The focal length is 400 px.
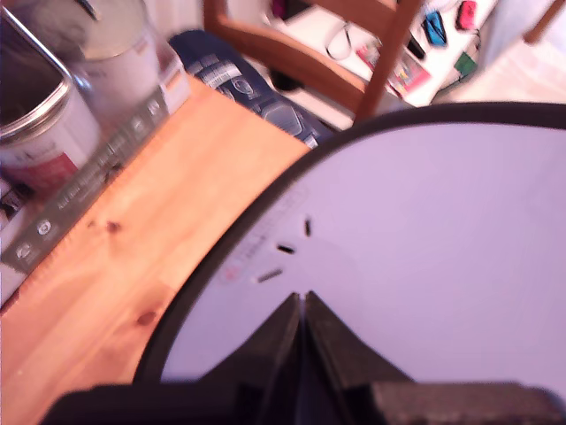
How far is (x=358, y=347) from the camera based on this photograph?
9.2 cm

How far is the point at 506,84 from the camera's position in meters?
0.940

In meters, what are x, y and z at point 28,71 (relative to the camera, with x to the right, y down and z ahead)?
(-0.190, -0.103, 0.296)

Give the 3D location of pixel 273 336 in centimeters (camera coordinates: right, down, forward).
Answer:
(-0.3, 3.1, 9.9)

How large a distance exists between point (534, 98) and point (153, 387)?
3.573 feet

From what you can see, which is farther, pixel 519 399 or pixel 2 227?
pixel 2 227

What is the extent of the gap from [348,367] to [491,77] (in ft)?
3.415

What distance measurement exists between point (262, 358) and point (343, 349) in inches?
0.74

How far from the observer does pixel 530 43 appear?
1.011m

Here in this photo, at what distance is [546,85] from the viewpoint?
3.115 feet

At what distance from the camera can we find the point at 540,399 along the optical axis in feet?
0.175

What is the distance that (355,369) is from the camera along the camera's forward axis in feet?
0.272

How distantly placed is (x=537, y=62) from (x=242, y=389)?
3.868ft

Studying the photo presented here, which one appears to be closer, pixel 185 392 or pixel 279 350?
pixel 185 392

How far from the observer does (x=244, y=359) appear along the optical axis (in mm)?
88

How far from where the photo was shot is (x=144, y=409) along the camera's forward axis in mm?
54

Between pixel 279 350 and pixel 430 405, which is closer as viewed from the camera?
pixel 430 405

